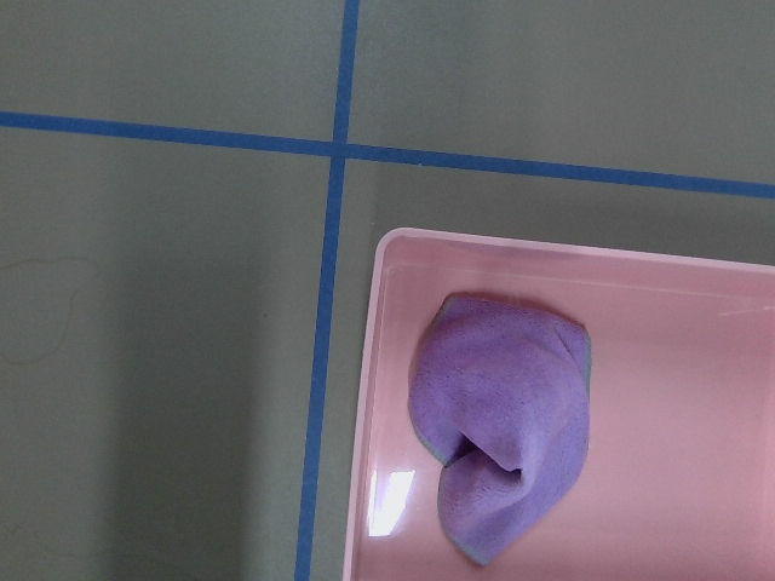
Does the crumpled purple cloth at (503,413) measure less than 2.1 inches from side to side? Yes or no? No
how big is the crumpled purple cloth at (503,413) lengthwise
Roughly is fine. 7 inches
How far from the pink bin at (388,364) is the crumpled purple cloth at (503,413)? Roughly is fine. 4 inches
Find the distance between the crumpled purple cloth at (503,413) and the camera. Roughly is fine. 12 inches
